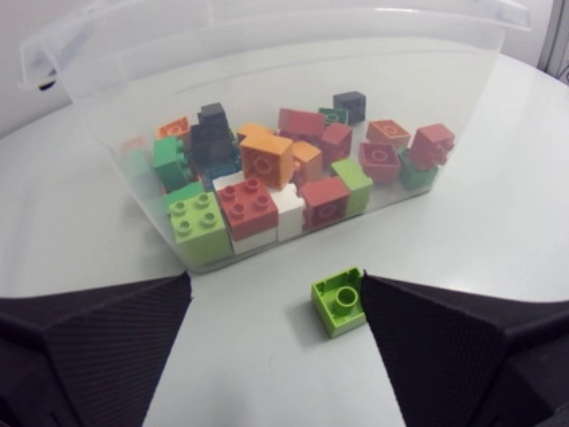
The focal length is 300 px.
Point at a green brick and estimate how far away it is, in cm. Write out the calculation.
Position in the image: (201, 239)
Opposite edges: (175, 237), (224, 222)
Size in the image = sqrt((224 - 175)^2 + (237 - 222)^2) = 51 px
True size: about 3.0 cm
Distance = focal length * true size / size in the image = 300 * 3.0 / 51 = 17.6 cm
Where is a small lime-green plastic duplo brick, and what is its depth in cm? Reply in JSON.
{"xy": [336, 300], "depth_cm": 16.6}
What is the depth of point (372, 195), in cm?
21.7
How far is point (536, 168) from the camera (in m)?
0.268
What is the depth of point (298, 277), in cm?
20.5
